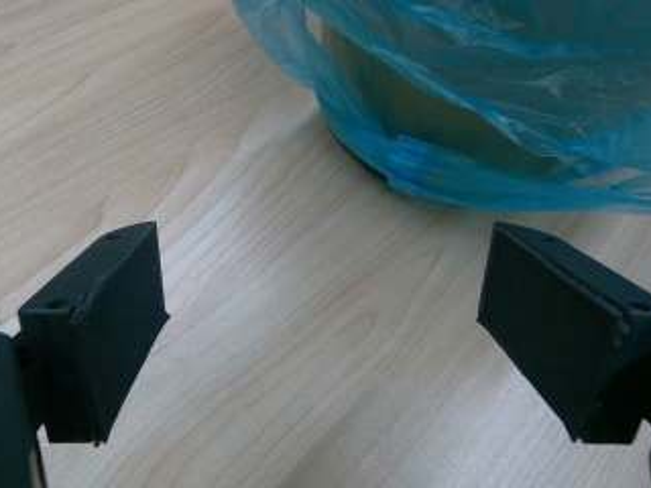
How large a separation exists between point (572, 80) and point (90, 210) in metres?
0.21

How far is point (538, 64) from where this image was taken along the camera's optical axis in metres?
0.16

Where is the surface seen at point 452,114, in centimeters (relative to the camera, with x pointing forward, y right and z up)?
(19.4, 5.4, 5.6)

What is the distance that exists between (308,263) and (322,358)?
45mm

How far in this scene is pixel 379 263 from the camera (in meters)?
0.20

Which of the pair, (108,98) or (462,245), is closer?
(462,245)

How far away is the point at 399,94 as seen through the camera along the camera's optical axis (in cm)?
20.1

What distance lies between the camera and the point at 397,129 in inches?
8.50

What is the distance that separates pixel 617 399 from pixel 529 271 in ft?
0.09

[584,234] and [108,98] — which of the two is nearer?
[584,234]

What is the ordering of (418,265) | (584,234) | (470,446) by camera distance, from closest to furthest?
(470,446) < (418,265) < (584,234)

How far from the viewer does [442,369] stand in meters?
0.18

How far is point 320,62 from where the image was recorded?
8.10 inches

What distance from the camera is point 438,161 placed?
21.0cm

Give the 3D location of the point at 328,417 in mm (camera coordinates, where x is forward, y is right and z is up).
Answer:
(163, 1, -64)

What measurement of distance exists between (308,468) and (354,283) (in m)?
0.08

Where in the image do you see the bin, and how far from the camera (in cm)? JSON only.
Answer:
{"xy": [426, 112], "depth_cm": 20.1}

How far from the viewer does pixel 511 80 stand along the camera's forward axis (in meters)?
0.17
